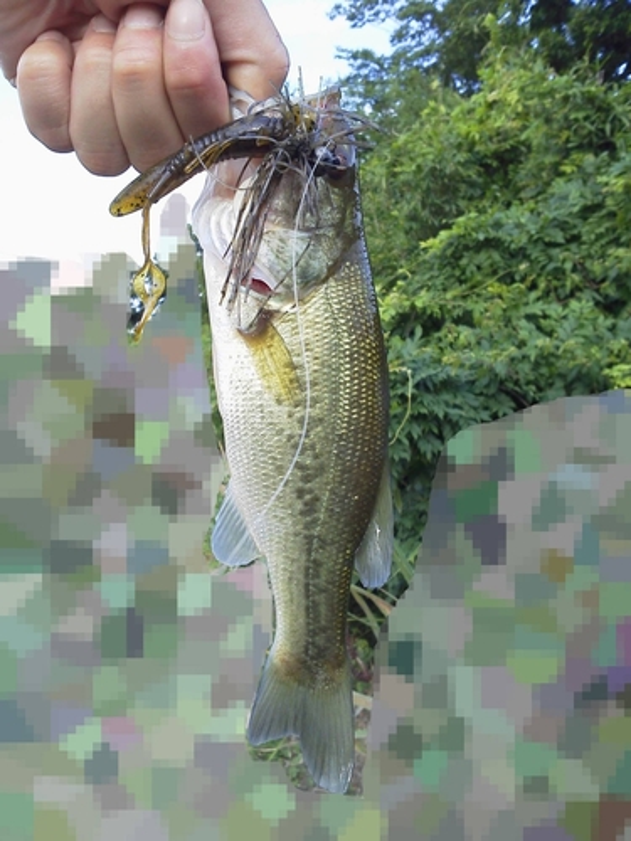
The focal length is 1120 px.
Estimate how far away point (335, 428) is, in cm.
43.0
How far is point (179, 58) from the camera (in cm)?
39.1
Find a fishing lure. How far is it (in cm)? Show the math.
Location: (211, 148)
Edge pixels: (130, 290), (328, 91)
Span in pixels = sqrt((328 - 130)^2 + (290 - 91)^2) = 281 px
Real span ≈ 10.0 cm
Depth = focal length * real span / span in pixels = 1120 * 10.0 / 281 = 39.9 cm
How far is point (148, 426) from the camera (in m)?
0.48
